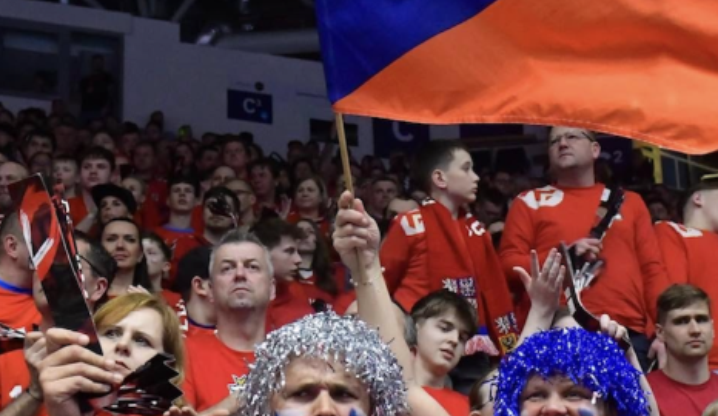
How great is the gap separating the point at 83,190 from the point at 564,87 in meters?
5.15

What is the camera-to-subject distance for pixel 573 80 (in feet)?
12.0

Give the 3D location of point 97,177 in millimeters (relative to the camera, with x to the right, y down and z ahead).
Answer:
(-1581, -181, 8230)

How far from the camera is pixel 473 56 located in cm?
368

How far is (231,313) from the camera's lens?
5.08m

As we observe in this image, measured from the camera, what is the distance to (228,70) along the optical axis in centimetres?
1663

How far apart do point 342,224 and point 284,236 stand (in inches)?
126

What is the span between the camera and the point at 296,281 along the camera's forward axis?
7111 millimetres

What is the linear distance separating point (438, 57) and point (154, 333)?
1.34 metres

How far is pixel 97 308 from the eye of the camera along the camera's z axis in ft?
15.9

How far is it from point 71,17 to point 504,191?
20.8 ft

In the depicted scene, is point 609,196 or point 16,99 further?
point 16,99

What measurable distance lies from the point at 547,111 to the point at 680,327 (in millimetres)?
2133

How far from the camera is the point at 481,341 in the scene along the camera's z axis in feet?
19.3

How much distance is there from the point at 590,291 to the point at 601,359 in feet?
9.51

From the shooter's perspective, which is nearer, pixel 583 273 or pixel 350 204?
pixel 350 204

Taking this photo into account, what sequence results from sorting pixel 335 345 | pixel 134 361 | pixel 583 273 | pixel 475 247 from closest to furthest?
1. pixel 335 345
2. pixel 134 361
3. pixel 583 273
4. pixel 475 247

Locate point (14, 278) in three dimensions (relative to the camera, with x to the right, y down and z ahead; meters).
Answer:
(-1.33, 0.27, 5.26)

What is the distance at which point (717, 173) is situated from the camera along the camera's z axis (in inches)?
727

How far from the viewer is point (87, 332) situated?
2441 millimetres

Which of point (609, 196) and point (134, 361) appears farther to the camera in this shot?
point (609, 196)

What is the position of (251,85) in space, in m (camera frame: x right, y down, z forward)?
(-1.32, -1.51, 16.69)

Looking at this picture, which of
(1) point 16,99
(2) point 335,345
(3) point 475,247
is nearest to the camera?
(2) point 335,345
